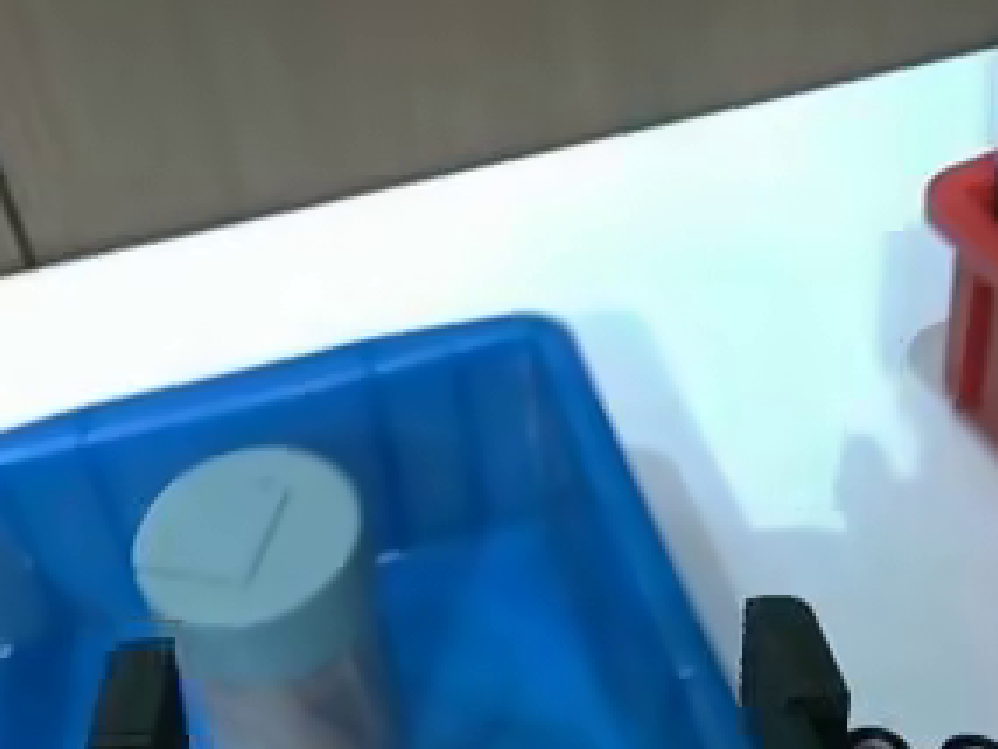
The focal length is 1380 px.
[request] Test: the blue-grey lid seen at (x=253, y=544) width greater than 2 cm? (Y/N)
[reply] Y.
